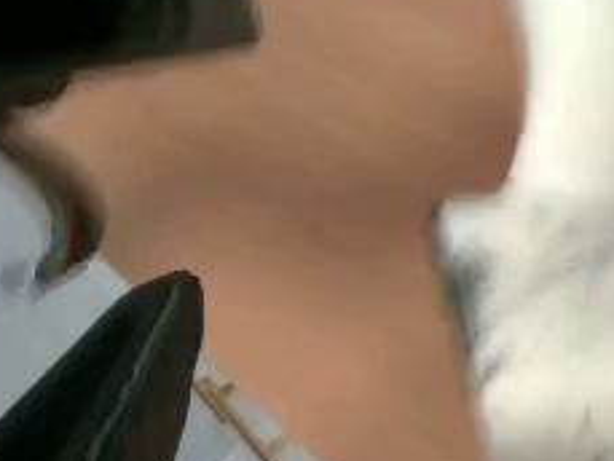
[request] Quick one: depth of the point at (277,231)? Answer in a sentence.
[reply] From where the picture was taken, the point at (277,231) is about 67.6 centimetres away.
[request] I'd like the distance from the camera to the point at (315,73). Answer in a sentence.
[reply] The point at (315,73) has a depth from the camera of 80.4 centimetres.
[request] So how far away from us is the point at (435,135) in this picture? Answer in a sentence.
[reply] Looking through the camera, the point at (435,135) is about 69.2 centimetres away.
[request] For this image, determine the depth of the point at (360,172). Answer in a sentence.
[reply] The distance from the camera to the point at (360,172) is 69.2 centimetres.
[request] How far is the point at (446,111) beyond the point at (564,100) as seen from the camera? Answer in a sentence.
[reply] The front-to-back separation from the point at (564,100) back to the point at (446,111) is 56.4 centimetres.
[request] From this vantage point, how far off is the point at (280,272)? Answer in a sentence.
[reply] The range from the camera to the point at (280,272) is 64.6 centimetres.
